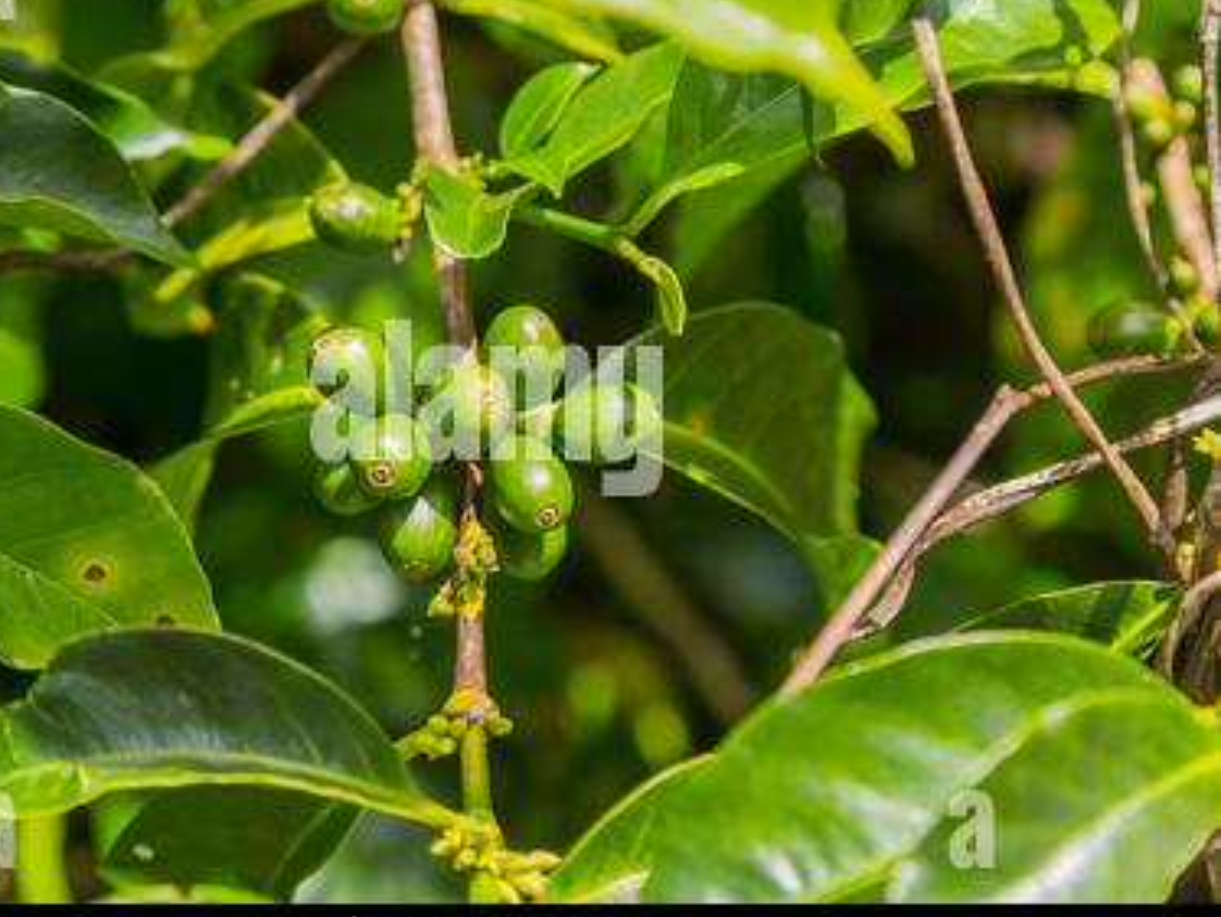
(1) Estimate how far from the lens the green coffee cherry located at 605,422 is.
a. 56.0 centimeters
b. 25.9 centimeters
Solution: a. 56.0 centimeters
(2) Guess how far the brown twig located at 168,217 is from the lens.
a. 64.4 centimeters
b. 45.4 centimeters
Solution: a. 64.4 centimeters
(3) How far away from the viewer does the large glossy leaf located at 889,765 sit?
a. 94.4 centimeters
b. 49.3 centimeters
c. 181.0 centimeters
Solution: b. 49.3 centimeters
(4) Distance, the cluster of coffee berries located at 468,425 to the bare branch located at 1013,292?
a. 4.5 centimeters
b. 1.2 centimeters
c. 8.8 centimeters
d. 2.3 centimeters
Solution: c. 8.8 centimeters
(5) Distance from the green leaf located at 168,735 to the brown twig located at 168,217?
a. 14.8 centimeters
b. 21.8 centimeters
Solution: a. 14.8 centimeters
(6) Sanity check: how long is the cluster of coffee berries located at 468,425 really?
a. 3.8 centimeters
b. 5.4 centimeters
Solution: b. 5.4 centimeters
